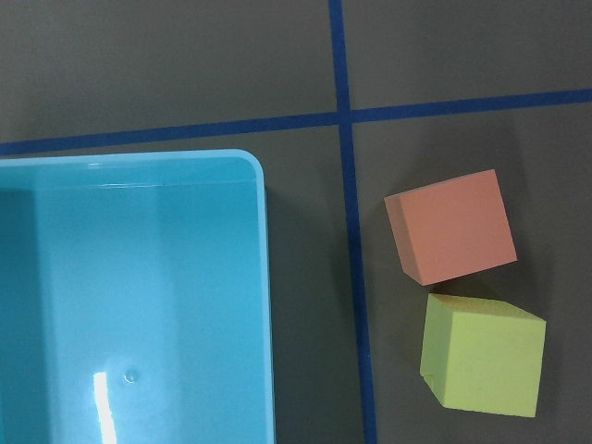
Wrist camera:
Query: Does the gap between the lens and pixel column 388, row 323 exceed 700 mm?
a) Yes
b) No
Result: b
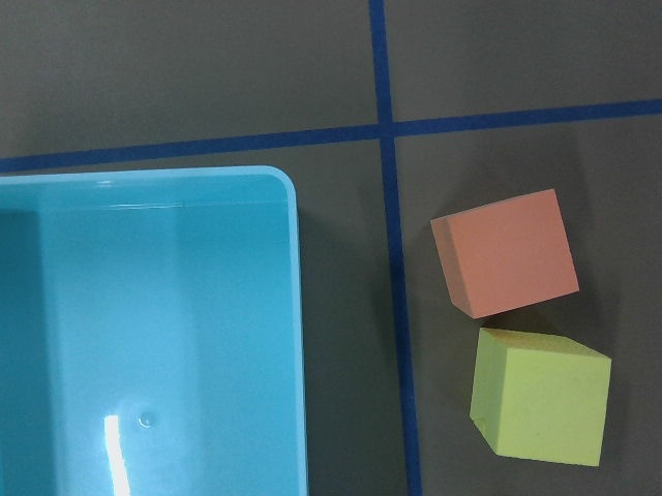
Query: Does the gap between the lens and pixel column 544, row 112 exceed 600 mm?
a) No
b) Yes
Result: a
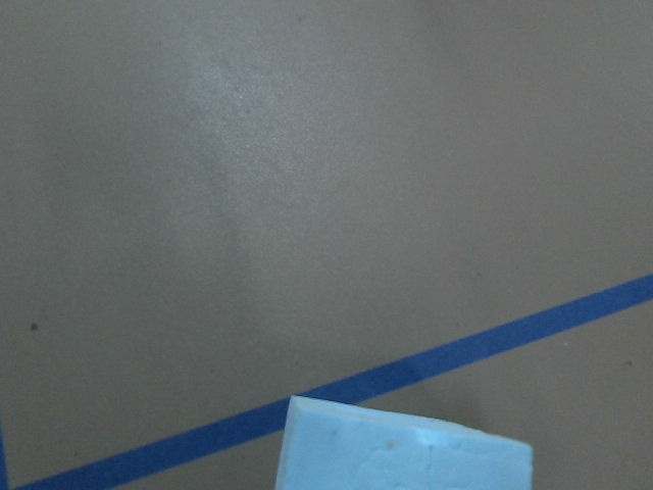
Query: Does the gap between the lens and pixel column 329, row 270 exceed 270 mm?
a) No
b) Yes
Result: a
